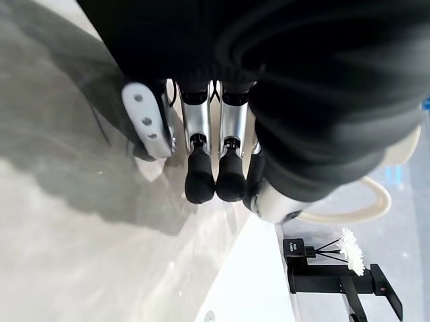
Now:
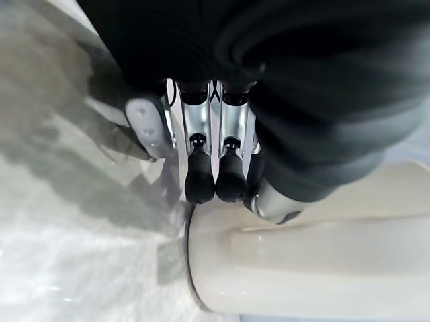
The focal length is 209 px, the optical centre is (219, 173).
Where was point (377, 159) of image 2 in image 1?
on the gripper
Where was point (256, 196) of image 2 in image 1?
on the gripper
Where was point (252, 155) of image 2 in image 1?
on the gripper
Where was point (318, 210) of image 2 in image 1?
hidden
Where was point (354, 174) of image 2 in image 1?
on the gripper
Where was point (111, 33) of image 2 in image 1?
on the gripper
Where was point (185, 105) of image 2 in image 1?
on the gripper
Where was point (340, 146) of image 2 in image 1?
on the gripper
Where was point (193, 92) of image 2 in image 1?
on the gripper
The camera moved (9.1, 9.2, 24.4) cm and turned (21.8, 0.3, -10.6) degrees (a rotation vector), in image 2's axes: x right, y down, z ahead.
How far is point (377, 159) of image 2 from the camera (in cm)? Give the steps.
Match in image 1: it moves with the camera, so can't triangulate
Estimated depth: about 6.2 cm
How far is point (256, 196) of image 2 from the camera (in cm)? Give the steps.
Match in image 1: it moves with the camera, so can't triangulate
Estimated depth: about 11.2 cm
